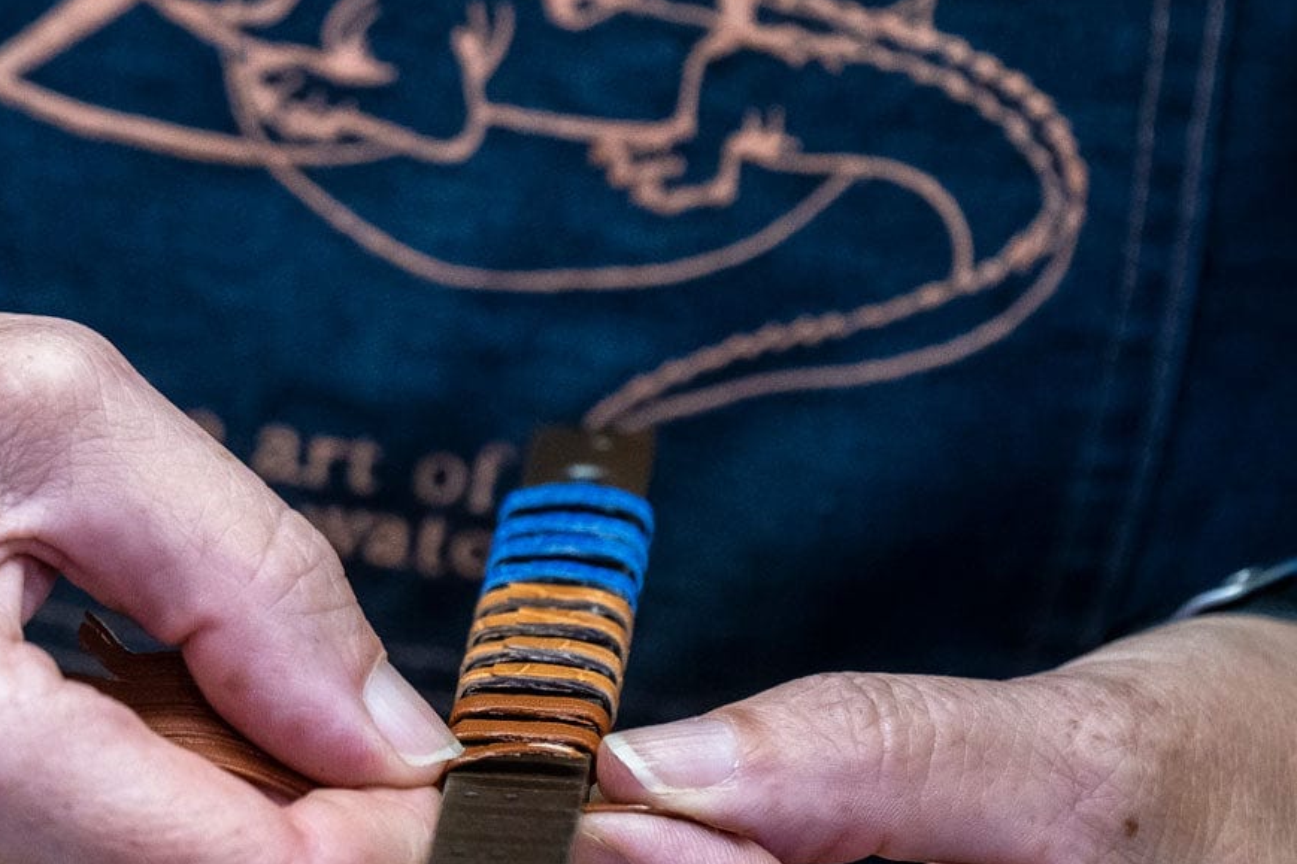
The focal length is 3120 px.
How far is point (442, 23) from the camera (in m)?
0.53
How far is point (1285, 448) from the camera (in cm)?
54.7
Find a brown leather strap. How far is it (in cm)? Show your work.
Pixel: (181, 709)
Endpoints: (78, 631), (297, 796)
Size in pixels = √((297 - 78)² + (796 - 631)²) = 274 px
True size ≈ 3.8 cm
Depth = focal length · true size / size in pixels = 3120 · 3.8 / 274 = 43.3 cm
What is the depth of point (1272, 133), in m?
0.53
